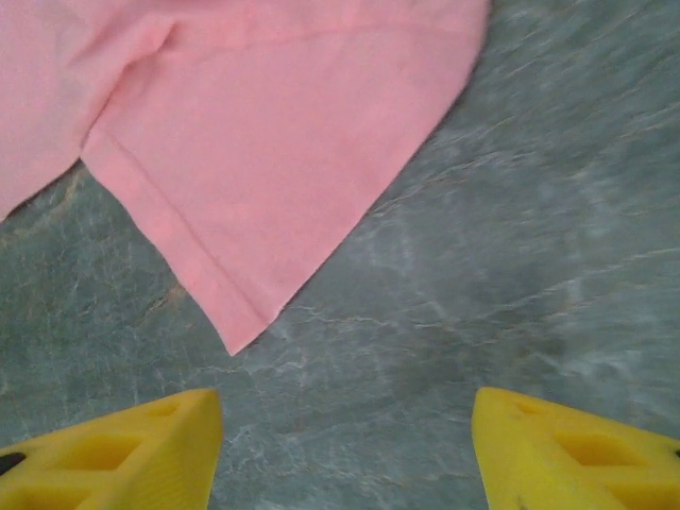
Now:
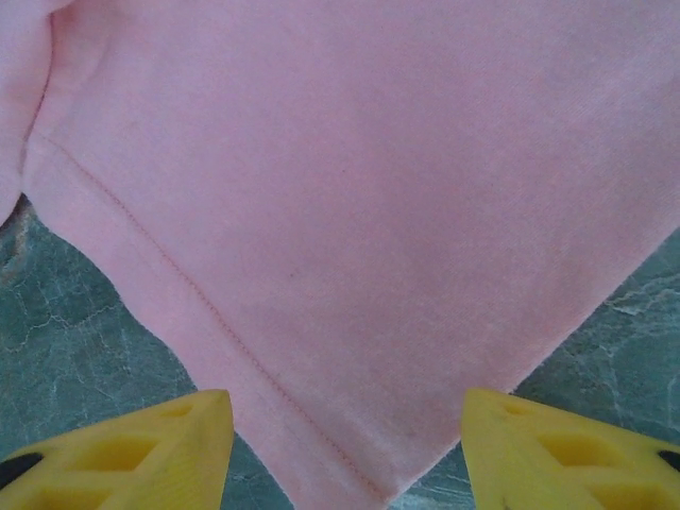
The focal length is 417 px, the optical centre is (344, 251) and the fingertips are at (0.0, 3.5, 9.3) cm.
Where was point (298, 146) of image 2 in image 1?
[243, 137]
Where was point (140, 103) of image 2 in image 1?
[161, 112]
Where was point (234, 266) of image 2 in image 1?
[202, 199]
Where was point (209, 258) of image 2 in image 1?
[188, 196]
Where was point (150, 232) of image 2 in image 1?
[156, 182]
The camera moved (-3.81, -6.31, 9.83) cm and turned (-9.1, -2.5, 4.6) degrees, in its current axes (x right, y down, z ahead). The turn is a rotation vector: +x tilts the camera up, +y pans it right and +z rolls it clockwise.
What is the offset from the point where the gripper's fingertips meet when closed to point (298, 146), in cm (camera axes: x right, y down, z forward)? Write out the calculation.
Match in image 1: (243, 137)
Lens distortion: small
Without the rotation = (243, 137) rotated by (9.1, 2.5, -4.6) degrees = (245, 72)
Parallax in y = 72 - 146 = -74 px
Pixels from centre = 72 - 251 = -179 px
Depth = (focal length * move down - pixels from centre * move ahead) / parallax = (417 * (-6.31) - (-179) * 9.83) / (-74) = (-2631.27 - (-1759.57)) / (-74) = -871.7 / (-74) = 11.8 cm
Right of the camera = (x - centre x) * depth / focal length = (298 - 344) * 11.8 / 417 = -1.3 cm
Down from the camera = (y - centre y) * depth / focal length = (146 - 251) * 11.8 / 417 = -3.0 cm
From the fingertips = (right, down, depth) - fingertips = (-1.3, -3.0, 11.8) - (0.0, 3.5, 9.3) = (-1.3, -6.5, 2.5) cm
Would the fingertips close on that exact spot? no
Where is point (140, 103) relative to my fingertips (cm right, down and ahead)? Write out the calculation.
Match in image 1: (161, 112)
Lens distortion: small
Without the rotation = (161, 112) rotated by (9.1, 2.5, -4.6) degrees = (157, 53)
Parallax in y = 53 - 103 = -50 px
Pixels from centre = 53 - 251 = -198 px
Depth = (focal length * move down - pixels from centre * move ahead) / parallax = (417 * (-6.31) - (-198) * 9.83) / (-50) = (-2631.27 - (-1946.34)) / (-50) = -684.93 / (-50) = 13.7 cm
Right of the camera = (x - centre x) * depth / focal length = (140 - 344) * 13.7 / 417 = -6.7 cm
Down from the camera = (y - centre y) * depth / focal length = (103 - 251) * 13.7 / 417 = -4.9 cm
From the fingertips = (right, down, depth) - fingertips = (-6.7, -4.9, 13.7) - (0.0, 3.5, 9.3) = (-6.7, -8.4, 4.4) cm
Would the fingertips close on that exact spot? no
